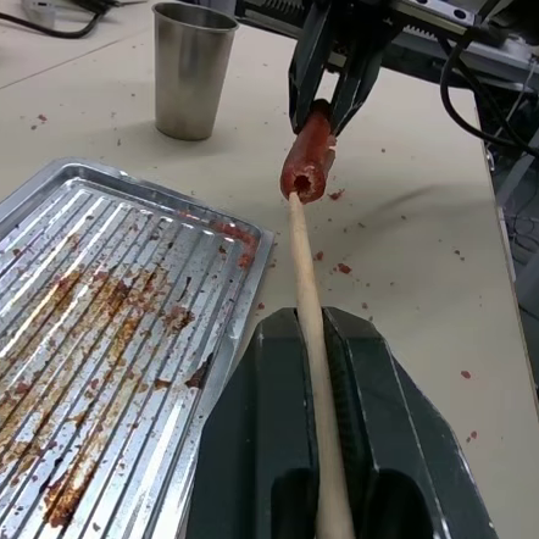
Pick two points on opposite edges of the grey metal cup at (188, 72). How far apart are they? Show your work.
Physical span: about 5.4 cm
Edge pixels: (155, 65), (224, 81)
Span in the image = sqrt((224 - 155)^2 + (81 - 65)^2) = 71 px
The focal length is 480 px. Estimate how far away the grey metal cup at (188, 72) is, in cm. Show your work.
Distance from the camera = focal length * physical span / span in the image = 480 * 5.4 / 71 = 36.5 cm
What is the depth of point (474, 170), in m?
0.488
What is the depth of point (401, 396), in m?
0.069
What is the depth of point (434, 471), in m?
0.061
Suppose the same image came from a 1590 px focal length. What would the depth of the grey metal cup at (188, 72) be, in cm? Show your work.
Distance from the camera = focal length * physical span / span in the image = 1590 * 5.4 / 71 = 120.9 cm
